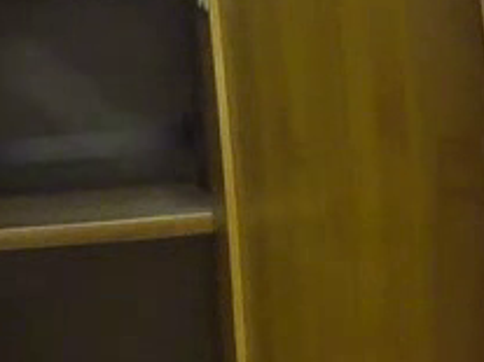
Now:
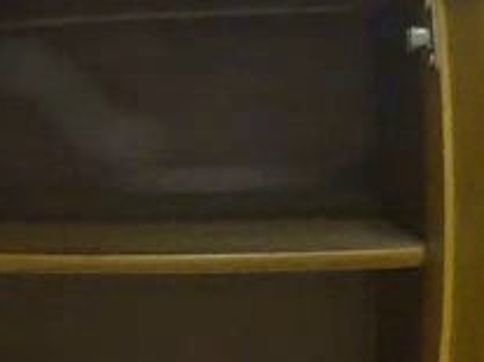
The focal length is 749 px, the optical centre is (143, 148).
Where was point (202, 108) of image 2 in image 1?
[3, 77]
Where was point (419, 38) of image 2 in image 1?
out of view
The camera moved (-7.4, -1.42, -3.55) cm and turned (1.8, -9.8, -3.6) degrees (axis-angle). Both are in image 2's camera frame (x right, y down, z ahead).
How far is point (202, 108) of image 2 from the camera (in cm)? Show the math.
In image 1: (3, 77)
Lens distortion: too large to triangulate
Depth ≈ 84.1 cm
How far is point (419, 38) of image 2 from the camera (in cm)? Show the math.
In image 1: out of view, so can't triangulate
Depth ≈ 48.4 cm
